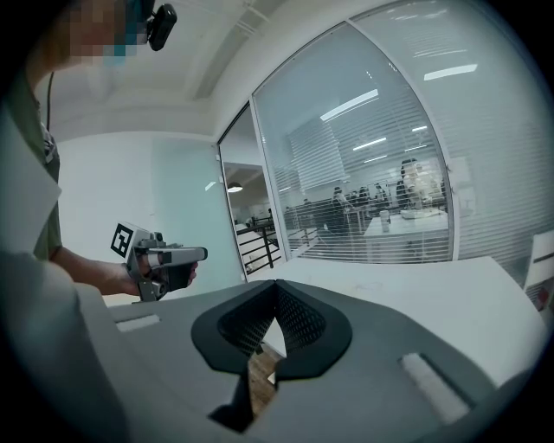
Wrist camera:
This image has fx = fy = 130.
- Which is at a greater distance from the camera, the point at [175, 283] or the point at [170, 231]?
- the point at [170, 231]
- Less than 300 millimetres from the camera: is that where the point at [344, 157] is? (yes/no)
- no
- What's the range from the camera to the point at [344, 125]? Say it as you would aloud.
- five hundred ninety-nine millimetres
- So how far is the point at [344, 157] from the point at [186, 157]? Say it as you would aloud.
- one thousand eight hundred six millimetres
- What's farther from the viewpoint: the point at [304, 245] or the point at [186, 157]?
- the point at [186, 157]
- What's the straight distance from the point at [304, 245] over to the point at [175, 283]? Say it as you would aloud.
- eight hundred thirty-three millimetres
